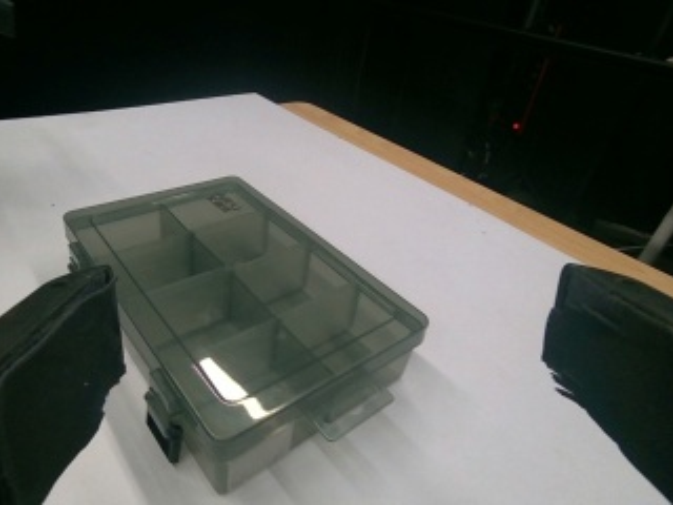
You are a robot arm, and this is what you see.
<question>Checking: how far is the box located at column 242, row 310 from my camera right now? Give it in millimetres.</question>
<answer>267 millimetres</answer>
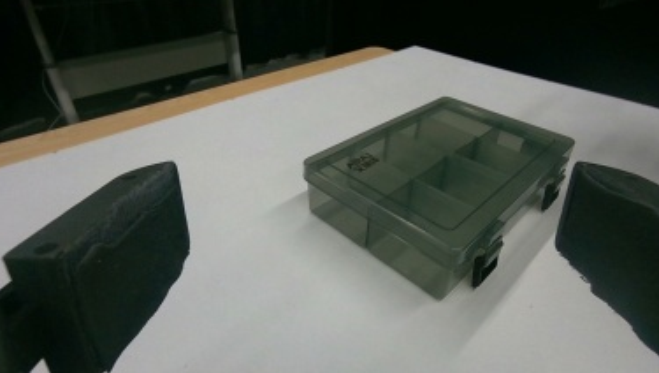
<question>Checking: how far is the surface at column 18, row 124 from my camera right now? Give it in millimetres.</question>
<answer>1656 millimetres</answer>
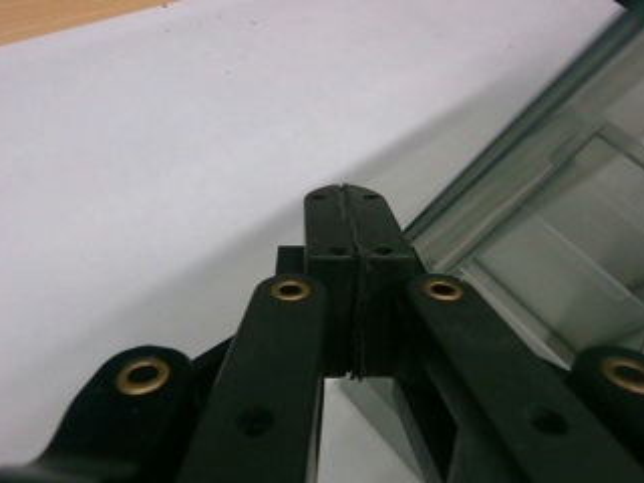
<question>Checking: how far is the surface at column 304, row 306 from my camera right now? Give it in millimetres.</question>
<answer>74 millimetres</answer>
